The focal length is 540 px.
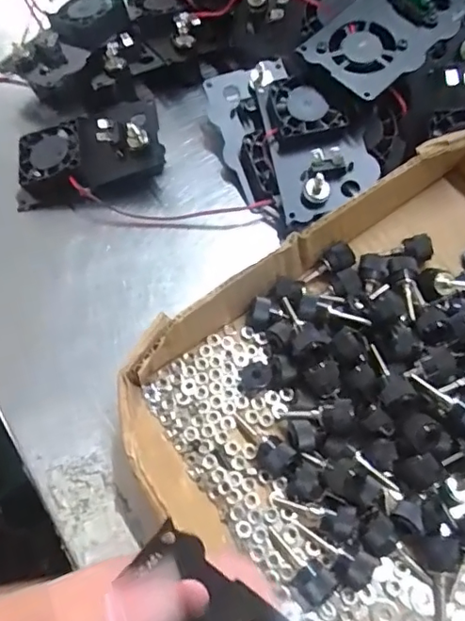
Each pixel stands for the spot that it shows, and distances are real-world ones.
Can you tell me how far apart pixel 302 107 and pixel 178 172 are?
0.277 feet

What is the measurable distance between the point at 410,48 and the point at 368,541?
0.251 m

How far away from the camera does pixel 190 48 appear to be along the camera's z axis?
34.1 cm

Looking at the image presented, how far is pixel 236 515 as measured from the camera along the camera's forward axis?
24.1cm

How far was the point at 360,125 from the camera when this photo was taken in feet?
1.008

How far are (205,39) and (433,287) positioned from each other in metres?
0.220

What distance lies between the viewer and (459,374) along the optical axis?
0.250m

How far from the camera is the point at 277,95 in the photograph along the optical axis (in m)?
0.306

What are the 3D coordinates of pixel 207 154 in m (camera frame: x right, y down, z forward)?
(-0.016, -0.098, 0.337)

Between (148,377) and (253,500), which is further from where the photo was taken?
(148,377)

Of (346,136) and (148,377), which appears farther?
(346,136)

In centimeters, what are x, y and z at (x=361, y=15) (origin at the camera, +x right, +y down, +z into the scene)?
(7.2, -16.5, 29.7)

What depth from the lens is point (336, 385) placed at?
0.244 m

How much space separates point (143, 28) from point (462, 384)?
299 millimetres

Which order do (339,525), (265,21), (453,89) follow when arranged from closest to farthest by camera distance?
(339,525) → (453,89) → (265,21)

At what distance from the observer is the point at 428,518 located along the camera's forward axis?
0.755ft

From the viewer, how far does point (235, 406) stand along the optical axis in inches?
10.33

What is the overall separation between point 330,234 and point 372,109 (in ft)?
0.294

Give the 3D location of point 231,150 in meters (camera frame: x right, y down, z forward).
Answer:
(-0.001, -0.096, 0.322)

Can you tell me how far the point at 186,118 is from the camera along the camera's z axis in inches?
13.82

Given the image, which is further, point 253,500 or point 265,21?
point 265,21

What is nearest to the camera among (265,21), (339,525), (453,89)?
(339,525)

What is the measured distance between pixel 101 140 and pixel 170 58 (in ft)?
0.255
